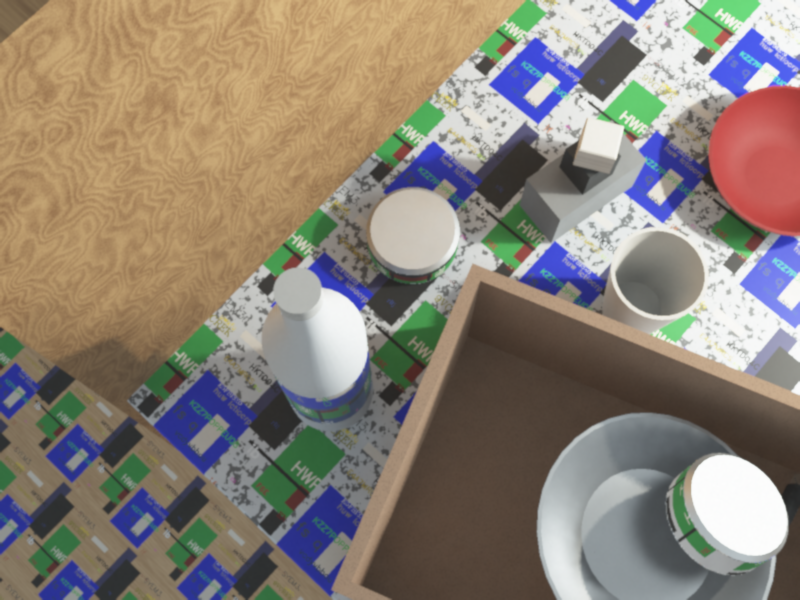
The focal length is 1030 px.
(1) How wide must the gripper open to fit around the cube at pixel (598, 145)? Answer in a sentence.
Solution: That'd be about 3.3 centimeters.
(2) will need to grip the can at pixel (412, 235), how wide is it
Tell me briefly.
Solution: Around 8.3 centimeters, I'd say.
